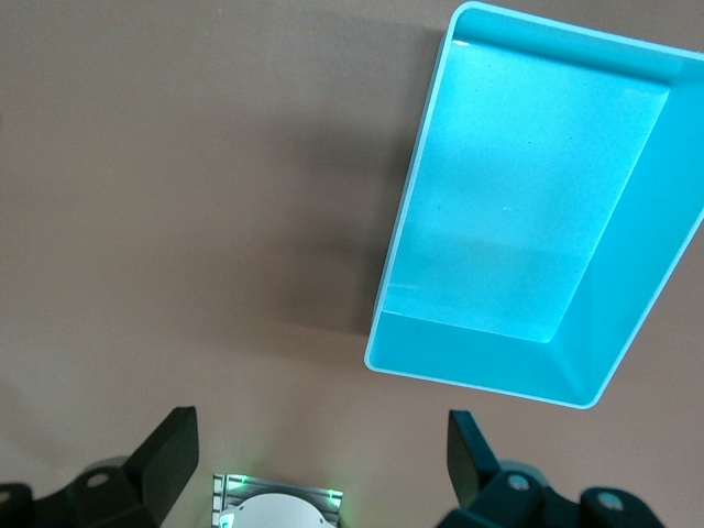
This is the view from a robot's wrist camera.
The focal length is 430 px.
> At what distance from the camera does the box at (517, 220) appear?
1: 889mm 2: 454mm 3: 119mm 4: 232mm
2
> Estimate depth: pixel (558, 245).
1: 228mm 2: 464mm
2
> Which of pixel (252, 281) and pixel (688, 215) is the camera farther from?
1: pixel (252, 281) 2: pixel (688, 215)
1
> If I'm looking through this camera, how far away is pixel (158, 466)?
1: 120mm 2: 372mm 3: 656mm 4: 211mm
1
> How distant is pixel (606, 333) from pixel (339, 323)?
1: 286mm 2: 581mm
1
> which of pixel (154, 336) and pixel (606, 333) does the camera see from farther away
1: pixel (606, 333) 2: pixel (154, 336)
2
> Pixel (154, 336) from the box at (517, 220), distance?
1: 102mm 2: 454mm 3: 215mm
2
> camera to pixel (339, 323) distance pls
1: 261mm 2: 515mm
2
